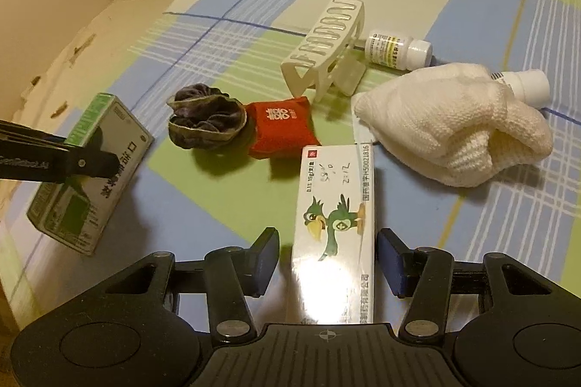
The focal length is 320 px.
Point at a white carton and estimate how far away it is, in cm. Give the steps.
Location: (333, 224)
Edges: (294, 232), (374, 234)
Size in pixels = sqrt((374 - 294)**2 + (234 - 232)**2) = 80 px
True size ~ 3.5 cm
Distance = focal length * true size / size in pixels = 320 * 3.5 / 80 = 14.0 cm
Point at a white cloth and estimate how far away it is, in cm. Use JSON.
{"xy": [453, 123], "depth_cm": 14.0}
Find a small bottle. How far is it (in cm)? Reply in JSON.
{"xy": [383, 47], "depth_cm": 22.6}
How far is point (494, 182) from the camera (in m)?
0.18
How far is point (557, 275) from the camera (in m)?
0.14
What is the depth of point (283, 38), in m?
0.28
